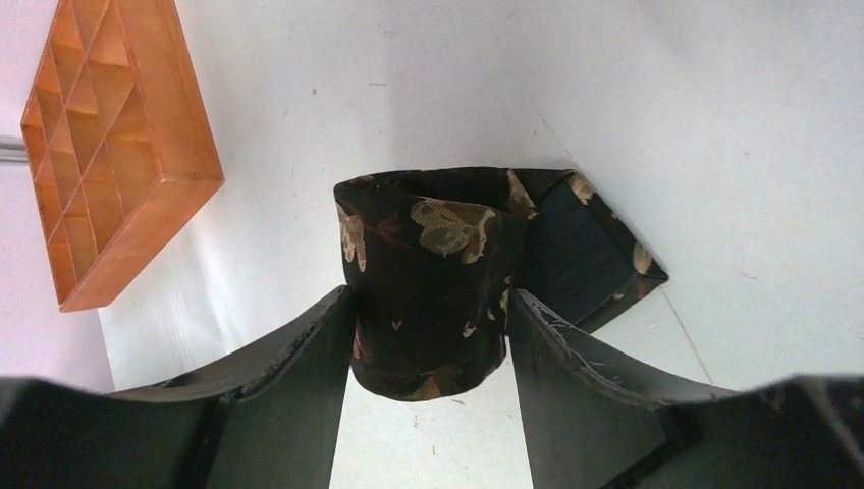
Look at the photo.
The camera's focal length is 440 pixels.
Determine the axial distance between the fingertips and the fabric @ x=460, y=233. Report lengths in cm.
1.0 cm
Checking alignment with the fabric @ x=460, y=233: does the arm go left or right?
right
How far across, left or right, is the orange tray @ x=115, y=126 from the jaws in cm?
27.5 cm to the left
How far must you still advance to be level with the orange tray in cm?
24.0 cm
